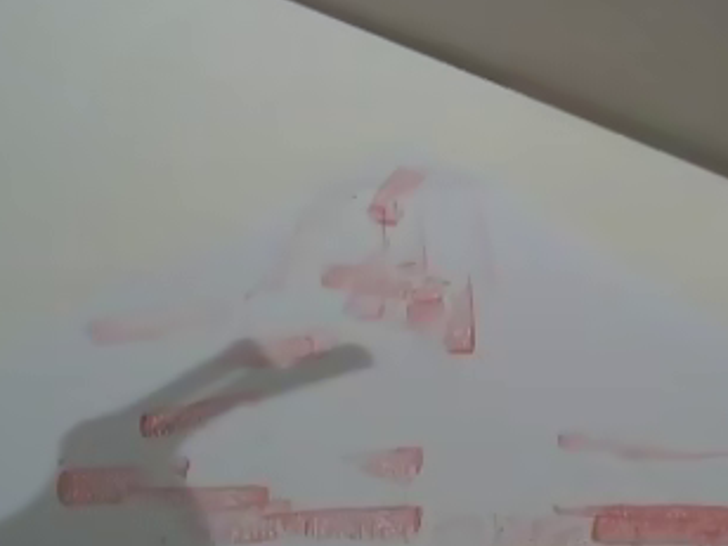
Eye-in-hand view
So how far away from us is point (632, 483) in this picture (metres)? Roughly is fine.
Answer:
~0.24 metres.
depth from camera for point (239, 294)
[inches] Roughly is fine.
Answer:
~12 inches.
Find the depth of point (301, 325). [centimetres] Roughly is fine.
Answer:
~29 centimetres.
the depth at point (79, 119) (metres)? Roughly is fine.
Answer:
~0.39 metres.
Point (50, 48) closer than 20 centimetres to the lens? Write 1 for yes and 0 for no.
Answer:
0
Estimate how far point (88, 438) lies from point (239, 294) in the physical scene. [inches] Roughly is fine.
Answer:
~3 inches.
